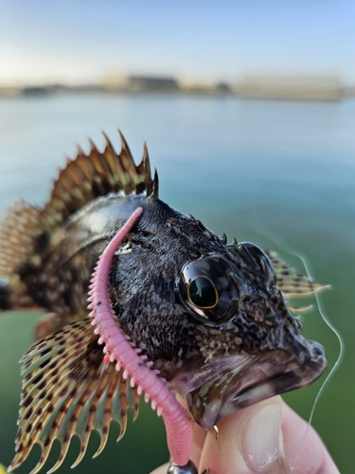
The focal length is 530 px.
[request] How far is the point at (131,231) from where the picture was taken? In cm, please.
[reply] 12.3 cm
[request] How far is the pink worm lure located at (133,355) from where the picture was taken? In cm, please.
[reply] 10.0 cm
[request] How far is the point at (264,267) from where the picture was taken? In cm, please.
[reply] 10.5 cm
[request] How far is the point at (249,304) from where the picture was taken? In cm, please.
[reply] 10.0 cm
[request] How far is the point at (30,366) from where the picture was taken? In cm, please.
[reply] 12.1 cm
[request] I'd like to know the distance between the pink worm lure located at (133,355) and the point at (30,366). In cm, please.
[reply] 3.3 cm
